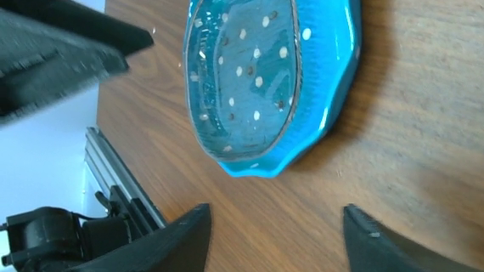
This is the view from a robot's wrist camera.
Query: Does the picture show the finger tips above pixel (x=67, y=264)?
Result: Yes.
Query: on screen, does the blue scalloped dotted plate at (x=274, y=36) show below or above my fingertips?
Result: Above.
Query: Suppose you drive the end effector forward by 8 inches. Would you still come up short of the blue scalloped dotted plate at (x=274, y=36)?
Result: No.
